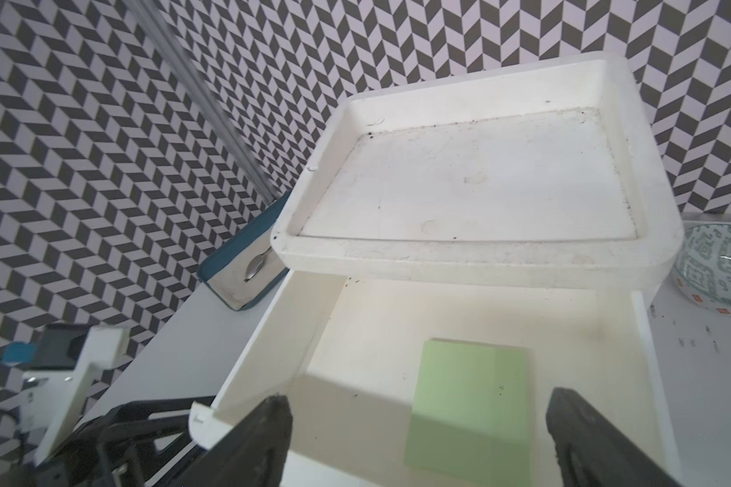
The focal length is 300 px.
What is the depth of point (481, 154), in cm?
26.1
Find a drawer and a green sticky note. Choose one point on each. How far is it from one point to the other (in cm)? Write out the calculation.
Drawer: pixel (334, 345), depth ≈ 27.2 cm
Green sticky note: pixel (471, 423), depth ≈ 19.7 cm
Gap in the image plane ≈ 10.6 cm
Depth gap = 27.2 − 19.7 = 7.5 cm
Total distance = √(gap in the image plane² + depth gap²) = √(10.6² + 7.5²) = 13.0 cm
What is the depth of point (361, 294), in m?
0.30
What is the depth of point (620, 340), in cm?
17.7
